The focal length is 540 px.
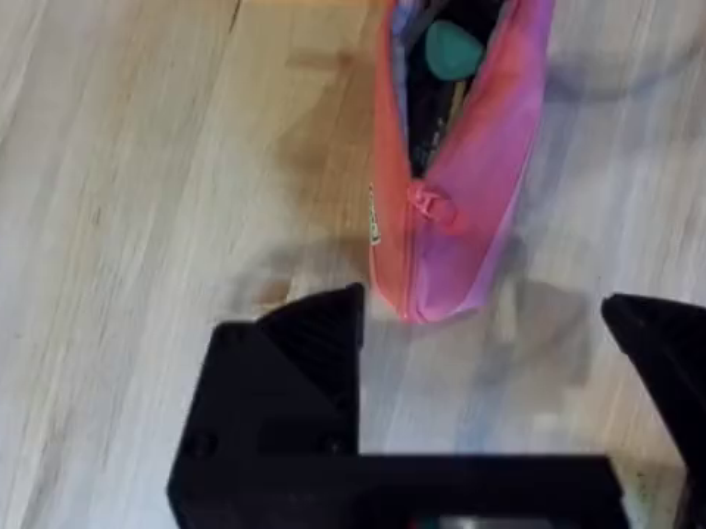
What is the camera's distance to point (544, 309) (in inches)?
14.17

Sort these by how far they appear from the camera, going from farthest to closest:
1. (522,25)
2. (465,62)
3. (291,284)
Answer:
(291,284) → (465,62) → (522,25)

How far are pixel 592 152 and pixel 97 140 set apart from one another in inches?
13.71

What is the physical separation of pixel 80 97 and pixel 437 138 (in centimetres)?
26.0

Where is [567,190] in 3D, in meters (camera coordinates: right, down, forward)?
(0.147, -0.051, 0.364)

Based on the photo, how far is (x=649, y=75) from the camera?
36.5 centimetres

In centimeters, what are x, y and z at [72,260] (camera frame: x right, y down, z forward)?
(-19.9, -0.3, 38.6)

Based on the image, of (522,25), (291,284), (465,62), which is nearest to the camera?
(522,25)

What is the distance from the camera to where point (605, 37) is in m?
0.369

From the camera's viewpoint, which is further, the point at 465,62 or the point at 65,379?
the point at 65,379

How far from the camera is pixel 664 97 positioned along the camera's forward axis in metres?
0.363

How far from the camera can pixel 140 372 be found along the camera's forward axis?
37.7 centimetres

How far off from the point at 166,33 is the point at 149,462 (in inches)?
12.00

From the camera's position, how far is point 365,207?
37.3 centimetres

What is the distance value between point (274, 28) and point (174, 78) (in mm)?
80

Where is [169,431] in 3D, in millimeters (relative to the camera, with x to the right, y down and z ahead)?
(-127, 116, 374)

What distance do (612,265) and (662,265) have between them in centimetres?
3.3

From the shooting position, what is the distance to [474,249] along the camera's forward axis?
1.049ft

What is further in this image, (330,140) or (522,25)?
(330,140)

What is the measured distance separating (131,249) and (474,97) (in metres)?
0.254

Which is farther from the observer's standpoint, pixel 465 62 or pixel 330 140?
pixel 330 140

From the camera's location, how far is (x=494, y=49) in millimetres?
297

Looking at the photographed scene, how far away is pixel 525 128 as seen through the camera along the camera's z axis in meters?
0.318
